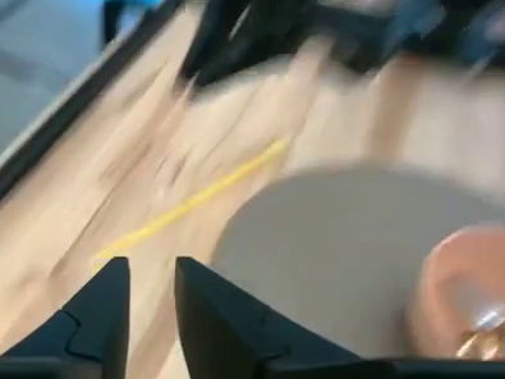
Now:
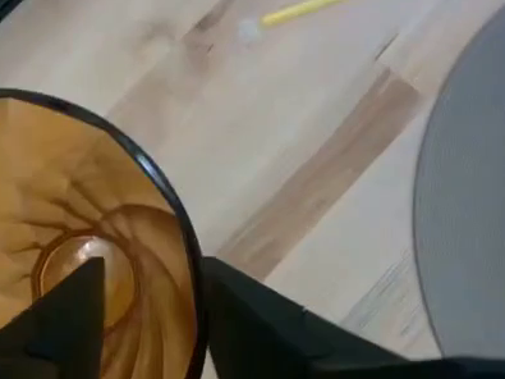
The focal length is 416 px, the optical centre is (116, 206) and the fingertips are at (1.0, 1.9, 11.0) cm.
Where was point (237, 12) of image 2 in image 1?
[78, 256]
